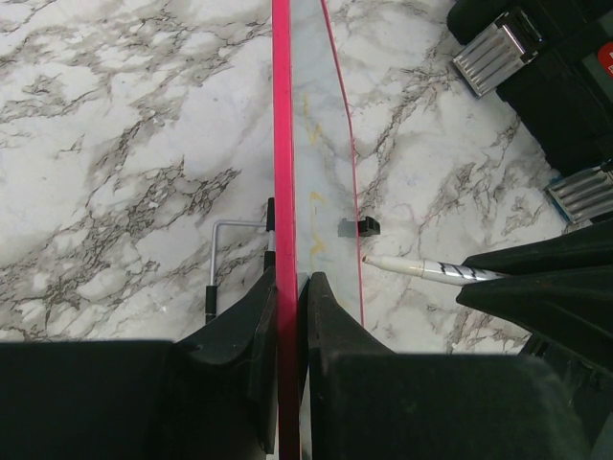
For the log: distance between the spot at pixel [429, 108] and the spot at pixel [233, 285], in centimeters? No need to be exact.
34 cm
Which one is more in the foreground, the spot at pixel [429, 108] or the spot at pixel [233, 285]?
the spot at pixel [233, 285]
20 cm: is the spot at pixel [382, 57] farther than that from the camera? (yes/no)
yes
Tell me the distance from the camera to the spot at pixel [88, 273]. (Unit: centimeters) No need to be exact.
33 cm
